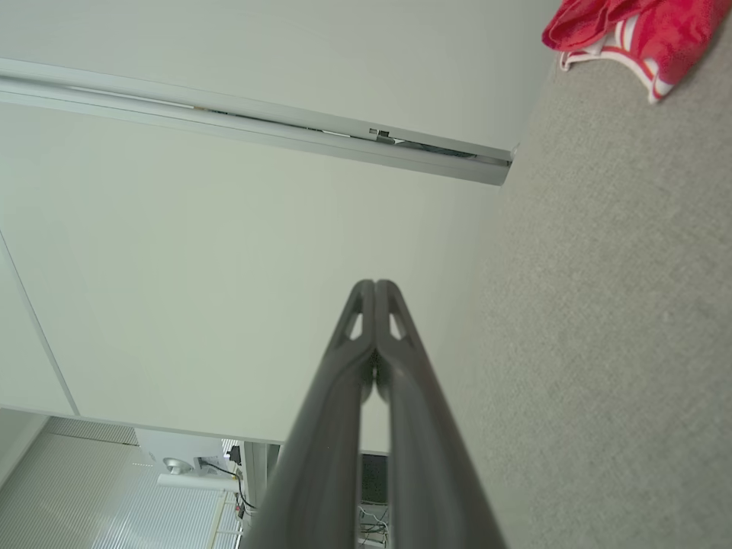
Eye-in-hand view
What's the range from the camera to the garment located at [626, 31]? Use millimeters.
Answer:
192
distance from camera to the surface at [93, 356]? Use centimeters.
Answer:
99.8
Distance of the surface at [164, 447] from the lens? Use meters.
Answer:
1.543
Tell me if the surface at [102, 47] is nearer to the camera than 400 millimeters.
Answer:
no
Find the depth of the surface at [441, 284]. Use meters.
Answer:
0.811
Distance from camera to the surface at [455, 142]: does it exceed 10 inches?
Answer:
yes
